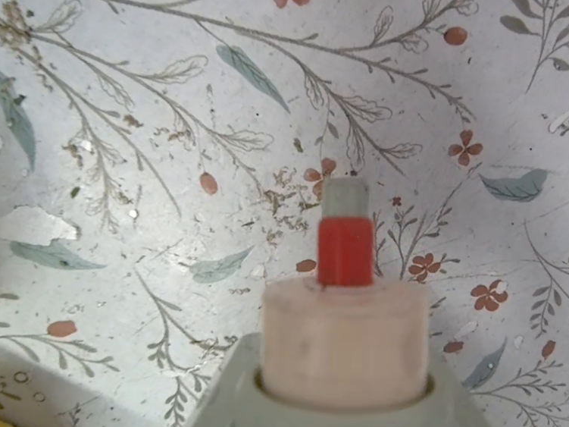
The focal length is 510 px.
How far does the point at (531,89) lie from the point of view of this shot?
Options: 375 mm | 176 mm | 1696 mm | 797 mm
176 mm

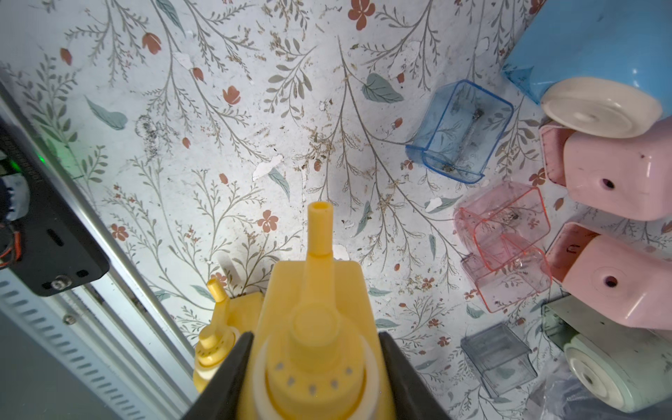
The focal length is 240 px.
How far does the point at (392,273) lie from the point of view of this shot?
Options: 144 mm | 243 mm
243 mm

